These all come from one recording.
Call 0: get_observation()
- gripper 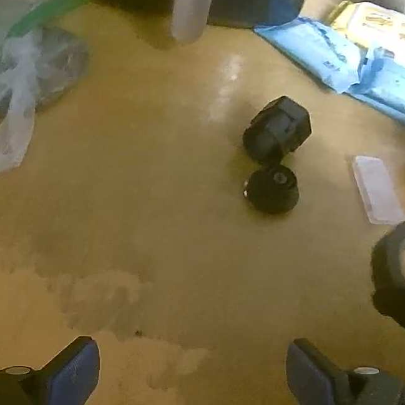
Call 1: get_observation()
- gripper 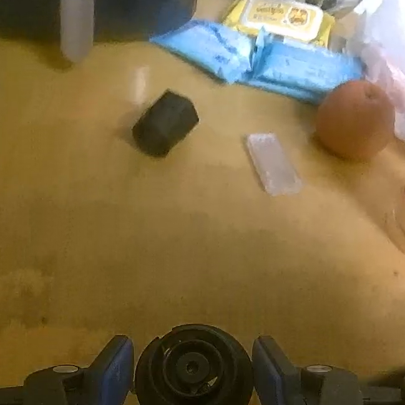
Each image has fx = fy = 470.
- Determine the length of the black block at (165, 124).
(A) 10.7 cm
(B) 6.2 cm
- B
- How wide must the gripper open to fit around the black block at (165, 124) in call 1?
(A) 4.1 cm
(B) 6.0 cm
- A
